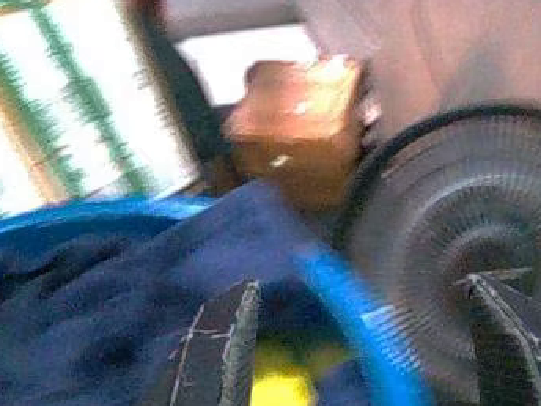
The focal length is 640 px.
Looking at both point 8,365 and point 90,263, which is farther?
point 90,263

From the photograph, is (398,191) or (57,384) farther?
(398,191)

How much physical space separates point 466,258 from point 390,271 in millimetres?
74

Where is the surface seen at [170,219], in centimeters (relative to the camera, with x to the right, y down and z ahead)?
(-5.6, 0.9, 36.2)

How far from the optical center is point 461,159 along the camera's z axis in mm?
614

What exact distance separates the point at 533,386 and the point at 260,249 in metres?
0.249

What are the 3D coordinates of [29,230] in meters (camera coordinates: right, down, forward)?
(-0.139, 0.016, 0.373)

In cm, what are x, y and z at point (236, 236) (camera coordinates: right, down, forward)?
(-1.7, 1.7, 32.9)

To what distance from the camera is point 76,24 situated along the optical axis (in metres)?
0.445

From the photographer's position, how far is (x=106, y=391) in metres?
0.265

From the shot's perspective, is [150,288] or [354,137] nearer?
[150,288]

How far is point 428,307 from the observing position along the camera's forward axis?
63.0cm

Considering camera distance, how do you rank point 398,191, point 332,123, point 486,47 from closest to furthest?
1. point 398,191
2. point 486,47
3. point 332,123

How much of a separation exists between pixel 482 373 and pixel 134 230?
297 millimetres

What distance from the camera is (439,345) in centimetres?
63.5

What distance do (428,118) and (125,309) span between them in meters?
0.399

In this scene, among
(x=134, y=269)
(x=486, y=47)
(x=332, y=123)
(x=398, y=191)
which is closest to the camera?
(x=134, y=269)

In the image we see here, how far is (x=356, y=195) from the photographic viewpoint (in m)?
0.624

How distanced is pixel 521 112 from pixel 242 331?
0.569 meters

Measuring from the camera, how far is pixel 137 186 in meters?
0.473

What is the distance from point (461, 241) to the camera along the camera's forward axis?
0.617 m

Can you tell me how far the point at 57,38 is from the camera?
438 millimetres

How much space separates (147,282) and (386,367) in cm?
12.5
